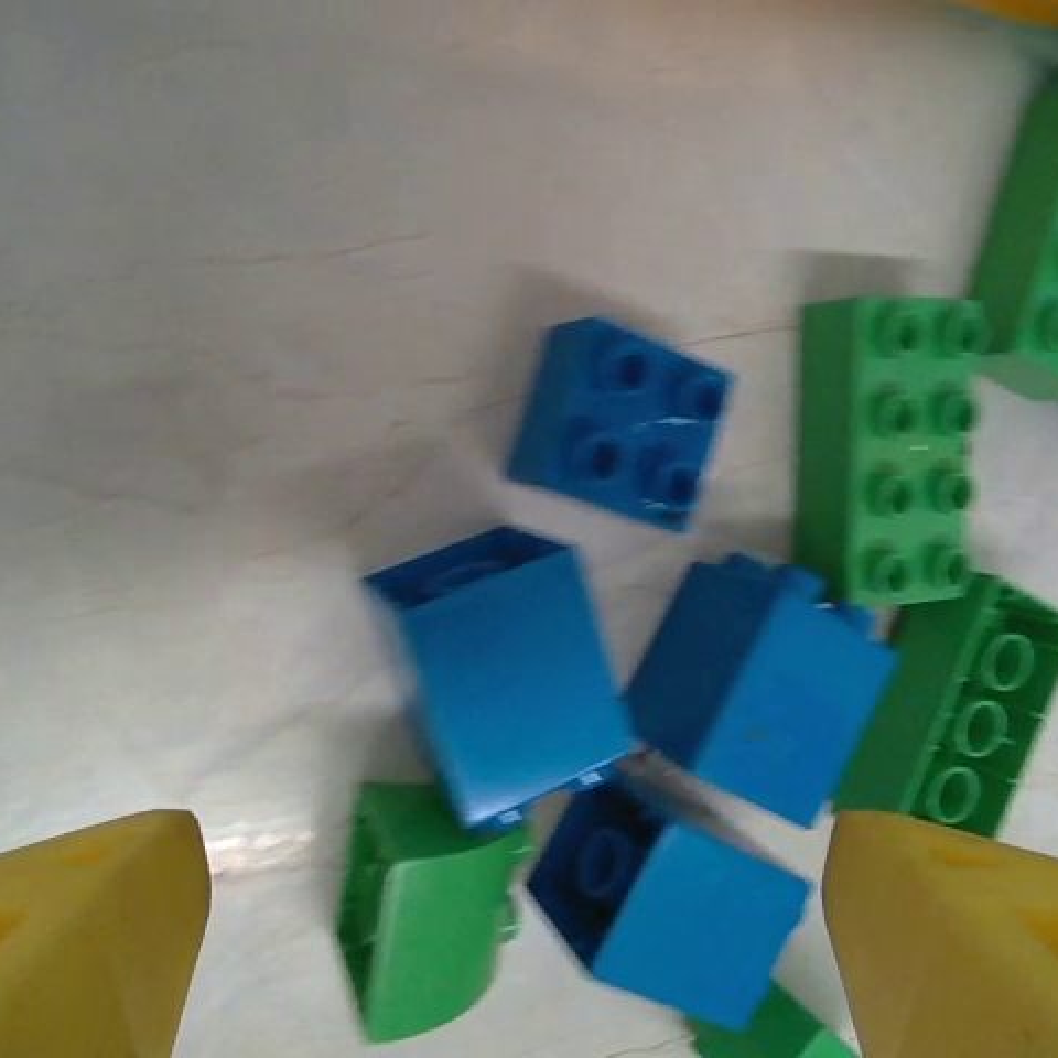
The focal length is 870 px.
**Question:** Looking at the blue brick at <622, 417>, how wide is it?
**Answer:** It measures about 3.4 centimetres.

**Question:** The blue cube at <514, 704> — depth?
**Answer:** It's 13.9 centimetres away.

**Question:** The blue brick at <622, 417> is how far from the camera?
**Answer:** It's 15.3 centimetres away.

